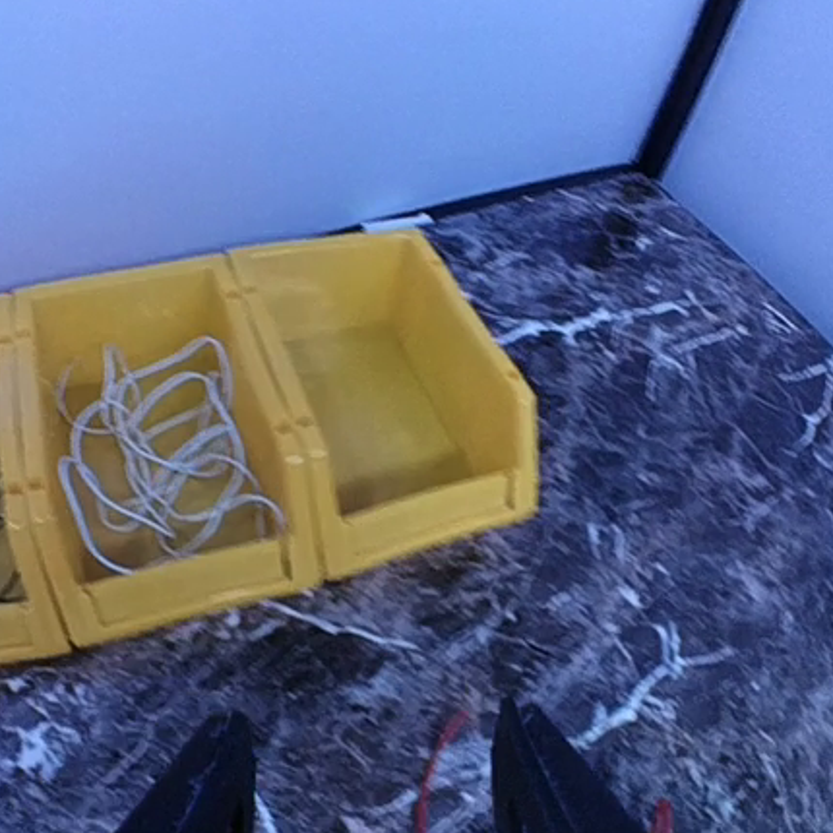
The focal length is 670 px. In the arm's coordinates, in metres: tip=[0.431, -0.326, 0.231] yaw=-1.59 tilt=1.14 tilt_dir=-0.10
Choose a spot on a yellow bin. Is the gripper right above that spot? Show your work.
Yellow bin: pixel (411, 409)
Spot straight below the gripper: (293, 821)
Offset right in the image ~ 0.062 m
Offset up in the image ~ 0.235 m
Image right, in the arm's axes = (cos(yaw), sin(yaw)) = (cos(-1.59), sin(-1.59)) = (-0.019, -1.000)
Image up, in the arm's axes = (-sin(yaw), cos(yaw)) = (1.000, -0.019)
Move = offset right * image right + offset up * image up = 0.062 * (-0.019, -1.000) + 0.235 * (1.000, -0.019) = (0.234, -0.066) m
New position = tip + move = (0.431, -0.326) + (0.234, -0.066) = (0.665, -0.392) m
Distance to move = sqrt(0.234**2 + (-0.066)**2) = 0.243 m
Lined up (within 0.02 m)? 0.243 >= 0.02, so no
